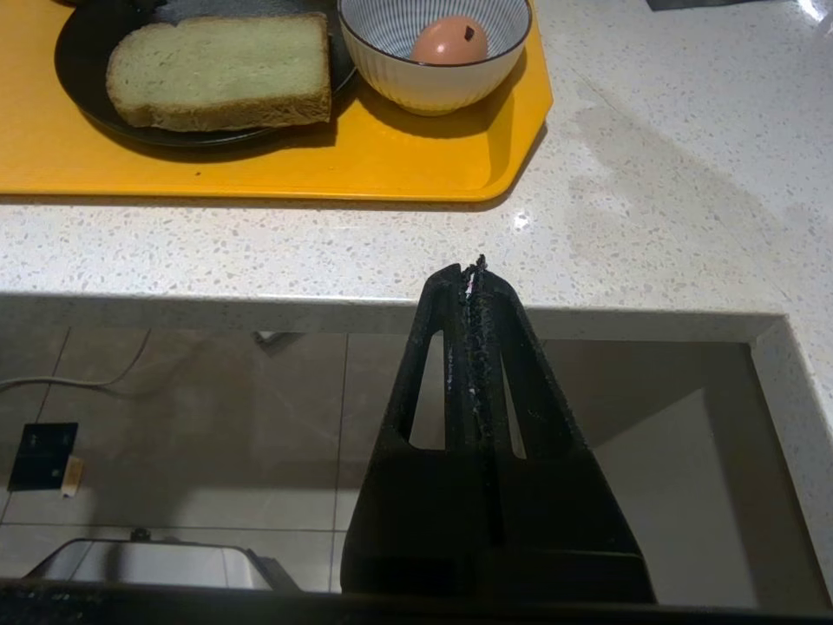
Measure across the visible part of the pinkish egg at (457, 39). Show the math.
Physical span ~ 4.4 cm
Endpoints: (416, 42), (487, 38)
Span in the image = sqrt((487 - 416)**2 + (42 - 38)**2) = 71 px
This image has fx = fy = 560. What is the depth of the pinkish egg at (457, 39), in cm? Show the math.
Depth = focal length * physical span / span in the image = 560 * 4.4 / 71 = 34.7 cm
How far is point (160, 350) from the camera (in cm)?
119.6
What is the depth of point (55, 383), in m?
1.144
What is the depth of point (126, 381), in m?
1.155
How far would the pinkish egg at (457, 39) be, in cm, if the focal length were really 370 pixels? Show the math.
Depth = focal length * physical span / span in the image = 370 * 4.4 / 71 = 22.9 cm
